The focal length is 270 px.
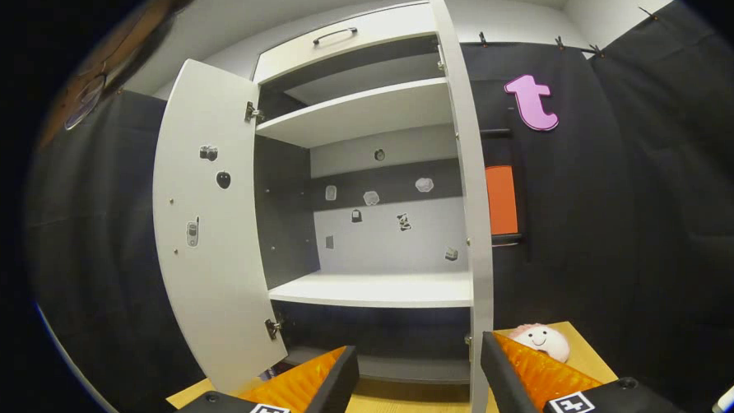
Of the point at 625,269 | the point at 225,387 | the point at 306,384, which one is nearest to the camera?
the point at 306,384

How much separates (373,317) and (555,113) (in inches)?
37.71

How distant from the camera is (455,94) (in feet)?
0.63

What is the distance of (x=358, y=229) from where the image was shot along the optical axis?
749 millimetres

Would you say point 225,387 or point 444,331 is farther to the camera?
point 444,331

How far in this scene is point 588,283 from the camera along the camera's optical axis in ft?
2.04

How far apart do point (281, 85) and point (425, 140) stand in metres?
0.42

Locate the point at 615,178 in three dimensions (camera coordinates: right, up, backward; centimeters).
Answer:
(81.2, 13.8, -57.7)

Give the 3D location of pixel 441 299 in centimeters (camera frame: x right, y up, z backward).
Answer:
(12.2, -17.5, -40.0)

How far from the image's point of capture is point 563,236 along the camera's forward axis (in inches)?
26.24

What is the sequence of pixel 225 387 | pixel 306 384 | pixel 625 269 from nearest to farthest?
pixel 306 384, pixel 225 387, pixel 625 269

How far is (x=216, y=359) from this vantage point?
35.0 cm

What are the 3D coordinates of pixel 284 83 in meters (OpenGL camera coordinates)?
(-0.224, 0.359, -0.587)

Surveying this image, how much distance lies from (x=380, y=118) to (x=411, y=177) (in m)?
0.21

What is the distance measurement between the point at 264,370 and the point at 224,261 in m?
0.30

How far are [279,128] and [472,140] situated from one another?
50.2cm

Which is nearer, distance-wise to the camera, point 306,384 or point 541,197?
point 306,384

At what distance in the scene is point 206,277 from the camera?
0.40m

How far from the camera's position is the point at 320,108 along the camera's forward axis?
1.595 ft

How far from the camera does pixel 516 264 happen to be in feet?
2.40

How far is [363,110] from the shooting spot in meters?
0.52

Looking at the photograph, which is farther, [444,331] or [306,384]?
[444,331]

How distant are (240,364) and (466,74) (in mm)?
633
